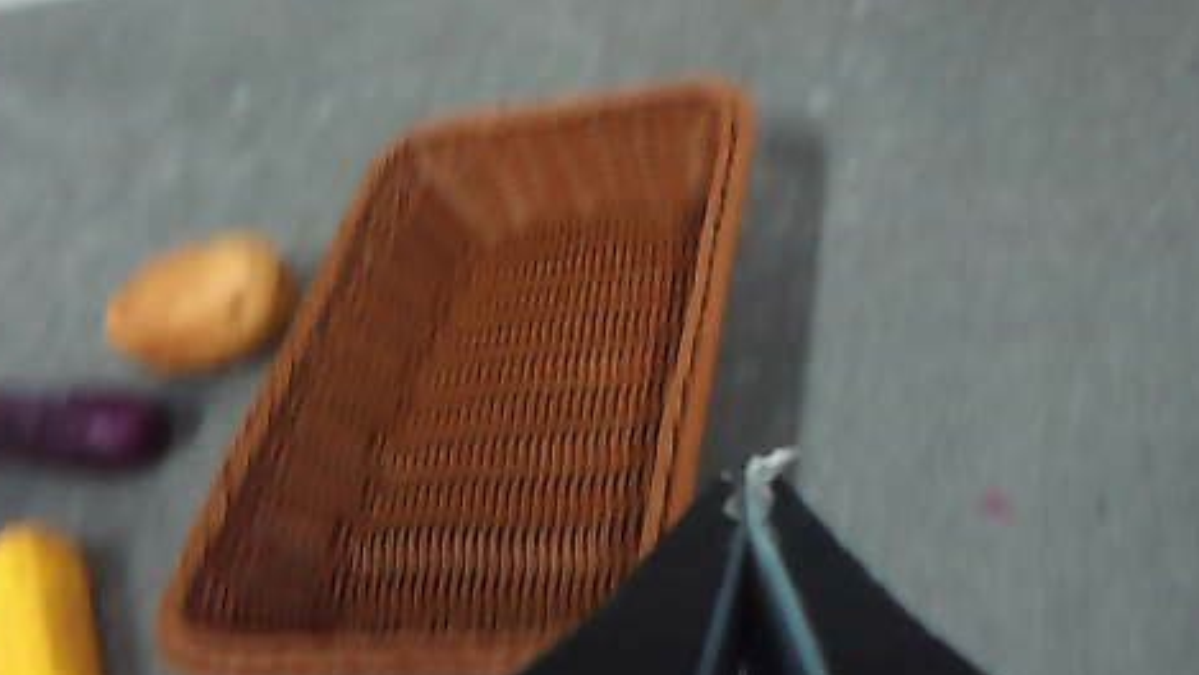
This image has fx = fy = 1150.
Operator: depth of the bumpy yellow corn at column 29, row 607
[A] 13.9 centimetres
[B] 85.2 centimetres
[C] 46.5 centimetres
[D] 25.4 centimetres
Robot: [C] 46.5 centimetres
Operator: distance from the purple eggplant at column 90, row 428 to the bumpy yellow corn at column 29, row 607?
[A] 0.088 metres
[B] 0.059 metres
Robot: [A] 0.088 metres
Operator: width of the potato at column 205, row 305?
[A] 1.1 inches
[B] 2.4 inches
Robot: [B] 2.4 inches
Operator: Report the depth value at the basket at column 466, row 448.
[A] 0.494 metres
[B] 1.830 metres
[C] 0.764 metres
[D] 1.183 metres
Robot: [A] 0.494 metres
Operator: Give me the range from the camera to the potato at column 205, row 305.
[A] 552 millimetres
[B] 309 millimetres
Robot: [A] 552 millimetres
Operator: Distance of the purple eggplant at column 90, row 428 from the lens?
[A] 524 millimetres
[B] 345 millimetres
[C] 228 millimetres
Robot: [A] 524 millimetres
